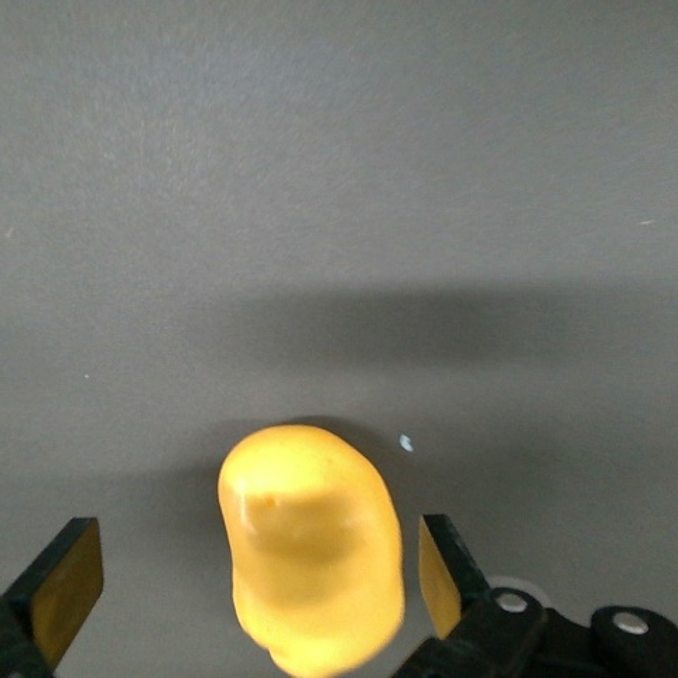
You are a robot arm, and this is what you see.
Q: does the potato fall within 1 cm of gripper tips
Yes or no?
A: No.
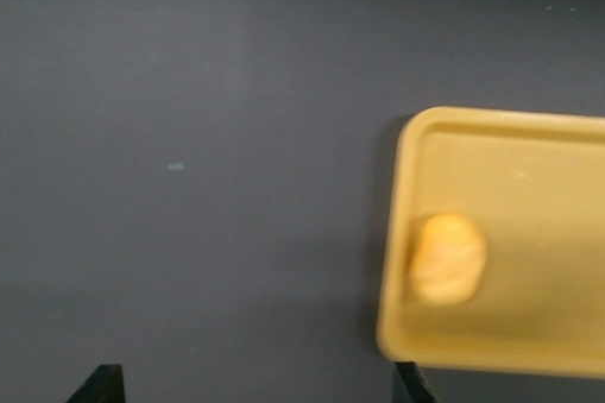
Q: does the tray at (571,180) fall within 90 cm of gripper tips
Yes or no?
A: Yes.
